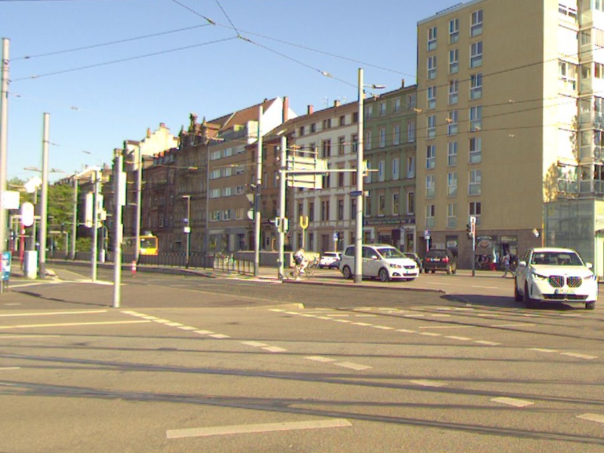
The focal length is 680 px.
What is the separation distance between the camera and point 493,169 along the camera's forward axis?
5531 centimetres

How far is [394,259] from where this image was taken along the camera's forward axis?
31934 millimetres

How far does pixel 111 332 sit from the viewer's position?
473 inches

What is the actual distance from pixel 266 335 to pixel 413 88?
56.9m

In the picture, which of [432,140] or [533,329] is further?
[432,140]

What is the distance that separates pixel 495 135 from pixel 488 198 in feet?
16.8

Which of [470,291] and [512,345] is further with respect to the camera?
[470,291]

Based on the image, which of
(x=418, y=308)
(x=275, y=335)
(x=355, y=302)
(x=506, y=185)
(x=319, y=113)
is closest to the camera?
(x=275, y=335)

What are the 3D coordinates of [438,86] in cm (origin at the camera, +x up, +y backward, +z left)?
(1246, -6178, -1263)

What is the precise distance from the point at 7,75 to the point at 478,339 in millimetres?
18298

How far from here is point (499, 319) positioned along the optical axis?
13.9 meters

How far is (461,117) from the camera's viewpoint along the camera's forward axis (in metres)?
59.0

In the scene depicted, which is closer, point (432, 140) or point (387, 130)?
point (432, 140)

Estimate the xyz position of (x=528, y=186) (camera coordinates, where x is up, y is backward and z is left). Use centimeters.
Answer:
(308, -5216, -1801)

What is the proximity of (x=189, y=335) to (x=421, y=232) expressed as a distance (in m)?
42.2

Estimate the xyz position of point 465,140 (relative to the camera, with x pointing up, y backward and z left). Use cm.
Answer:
(726, -5861, -1451)

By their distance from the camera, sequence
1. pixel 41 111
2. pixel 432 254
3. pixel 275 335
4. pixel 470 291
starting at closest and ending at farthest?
pixel 275 335 < pixel 470 291 < pixel 41 111 < pixel 432 254

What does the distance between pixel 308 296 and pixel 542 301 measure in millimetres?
6905

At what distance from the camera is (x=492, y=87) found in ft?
183

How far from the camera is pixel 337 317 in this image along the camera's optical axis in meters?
14.3

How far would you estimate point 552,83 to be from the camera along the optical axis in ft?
171

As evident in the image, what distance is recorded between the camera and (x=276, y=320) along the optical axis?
44.8 feet

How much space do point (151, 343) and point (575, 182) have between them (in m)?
49.8
